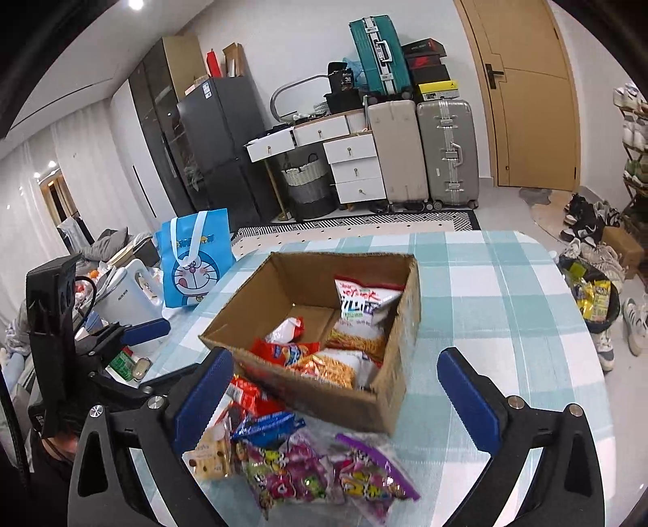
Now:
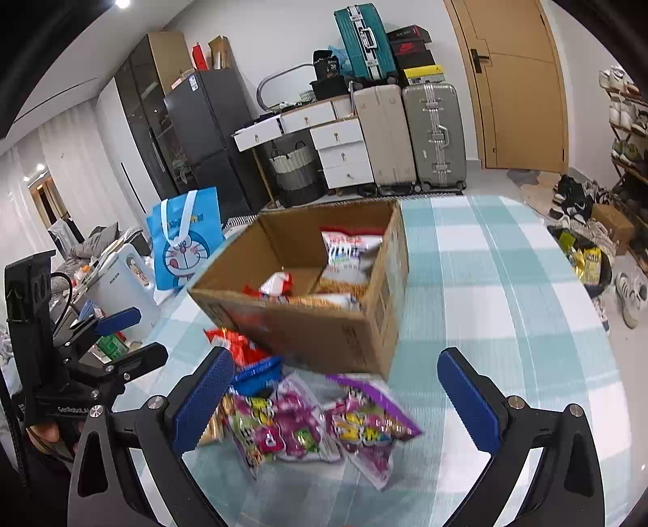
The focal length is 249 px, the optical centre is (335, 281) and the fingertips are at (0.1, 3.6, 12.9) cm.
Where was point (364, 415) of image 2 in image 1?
[370, 473]
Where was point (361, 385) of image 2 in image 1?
[368, 449]
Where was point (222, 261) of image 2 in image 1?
[232, 307]
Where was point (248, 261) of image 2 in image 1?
[258, 305]
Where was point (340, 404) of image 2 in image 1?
[348, 460]
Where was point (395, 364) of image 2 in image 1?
[402, 416]
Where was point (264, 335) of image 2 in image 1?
[276, 388]
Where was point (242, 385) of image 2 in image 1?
[255, 437]
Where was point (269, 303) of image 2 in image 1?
[283, 372]
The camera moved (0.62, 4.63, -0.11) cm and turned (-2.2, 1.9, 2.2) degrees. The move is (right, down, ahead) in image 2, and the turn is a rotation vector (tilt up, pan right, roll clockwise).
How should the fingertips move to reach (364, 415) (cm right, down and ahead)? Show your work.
Match in image 1: (370, 473)
Lens distortion: too large to triangulate
Depth by eye ≈ 14.4 cm
Right of the camera ≈ 1.9 cm
Down from the camera ≈ 8.7 cm
From the fingertips = (right, down, depth) - fingertips = (1.9, 8.7, 14.4) - (0.1, 3.6, 12.9) = (1.8, 5.1, 1.5) cm
Between the fingers? no
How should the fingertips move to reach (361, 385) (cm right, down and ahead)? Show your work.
Match in image 1: (368, 449)
Lens distortion: too large to triangulate
Depth by eye ≈ 15.6 cm
Right of the camera ≈ 1.7 cm
Down from the camera ≈ 7.0 cm
From the fingertips = (right, down, depth) - fingertips = (1.7, 7.0, 15.6) - (0.1, 3.6, 12.9) = (1.6, 3.4, 2.7) cm
Between the fingers? no
